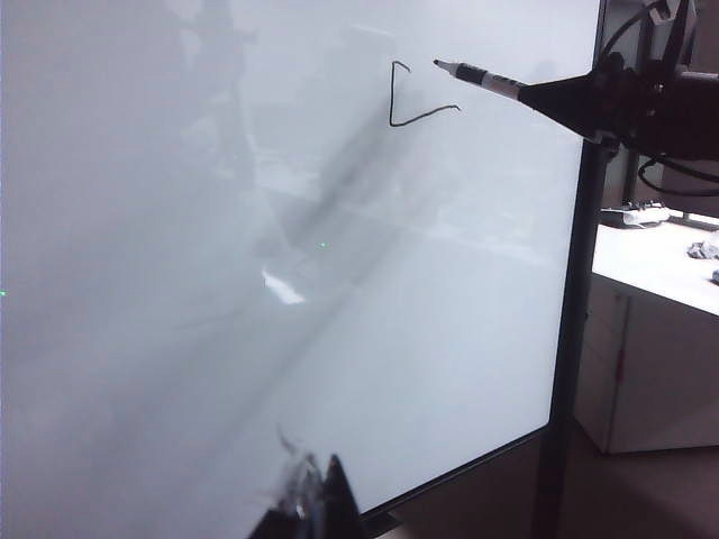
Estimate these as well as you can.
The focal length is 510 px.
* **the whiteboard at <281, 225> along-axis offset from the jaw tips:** 355 millimetres
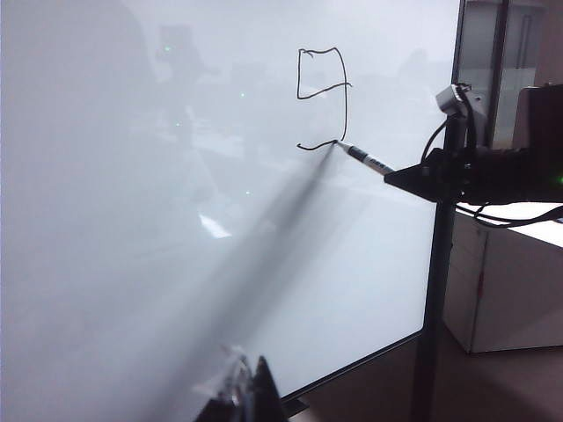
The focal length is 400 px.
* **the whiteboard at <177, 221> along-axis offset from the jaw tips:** 323 millimetres
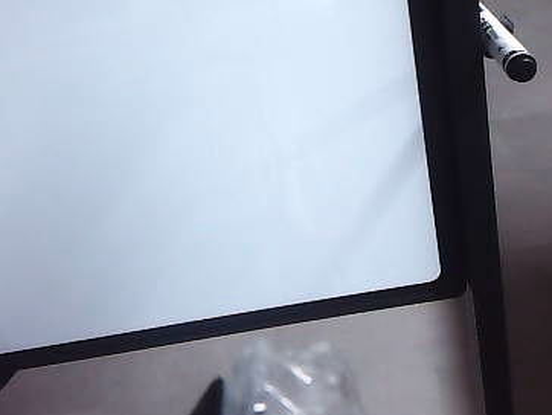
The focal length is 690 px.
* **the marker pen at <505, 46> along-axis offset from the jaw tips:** 300 millimetres
